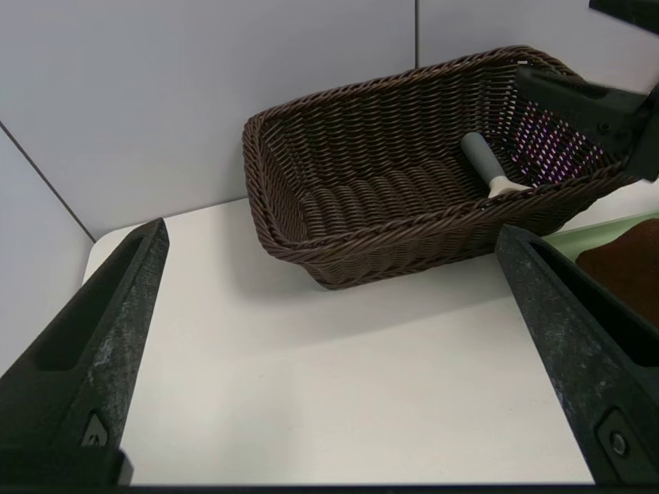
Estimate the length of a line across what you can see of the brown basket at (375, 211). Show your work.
Physical span ~ 18.9 cm
Edge pixels: (410, 71), (457, 261)
Span in pixels = sqrt((457 - 410)**2 + (261 - 71)**2) = 196 px
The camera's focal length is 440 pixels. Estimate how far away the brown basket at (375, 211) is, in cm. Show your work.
Distance from the camera = focal length * physical span / span in pixels = 440 * 18.9 / 196 = 42.4 cm
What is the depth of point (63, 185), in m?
0.481
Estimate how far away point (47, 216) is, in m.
0.459
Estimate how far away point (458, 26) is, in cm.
41.0
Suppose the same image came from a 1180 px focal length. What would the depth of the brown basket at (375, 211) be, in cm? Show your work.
Distance from the camera = focal length * physical span / span in pixels = 1180 * 18.9 / 196 = 113.8 cm
